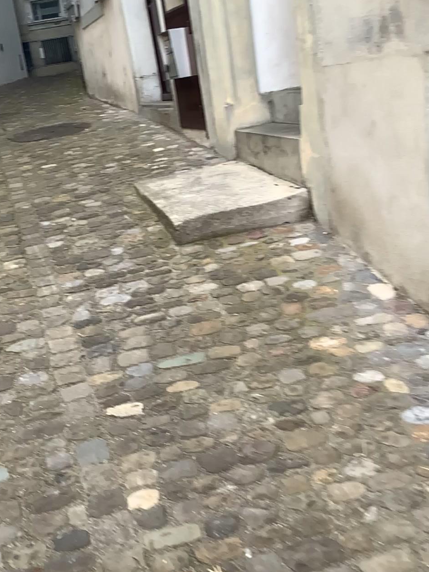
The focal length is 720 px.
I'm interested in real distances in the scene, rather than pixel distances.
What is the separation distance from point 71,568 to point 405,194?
162 centimetres

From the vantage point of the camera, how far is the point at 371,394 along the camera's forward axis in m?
2.13

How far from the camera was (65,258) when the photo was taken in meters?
3.26

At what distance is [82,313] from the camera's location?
275 cm

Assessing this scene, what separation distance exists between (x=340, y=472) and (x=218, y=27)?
3128 millimetres

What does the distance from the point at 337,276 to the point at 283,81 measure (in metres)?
1.96

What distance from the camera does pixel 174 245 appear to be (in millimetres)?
3257

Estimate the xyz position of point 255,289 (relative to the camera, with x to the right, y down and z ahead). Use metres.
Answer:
(0.16, 0.01, 2.79)

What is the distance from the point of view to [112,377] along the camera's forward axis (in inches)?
91.8

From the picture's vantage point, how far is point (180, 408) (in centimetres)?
215

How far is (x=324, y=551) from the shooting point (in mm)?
1604

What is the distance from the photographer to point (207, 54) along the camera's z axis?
14.4ft

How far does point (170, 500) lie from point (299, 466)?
0.34 meters

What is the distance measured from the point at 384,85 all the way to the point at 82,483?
5.35ft

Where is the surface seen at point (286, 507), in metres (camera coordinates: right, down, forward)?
(0.17, 0.53, 1.74)

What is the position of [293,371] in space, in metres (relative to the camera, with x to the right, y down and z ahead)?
(0.25, 0.27, 2.28)

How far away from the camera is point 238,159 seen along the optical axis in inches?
168
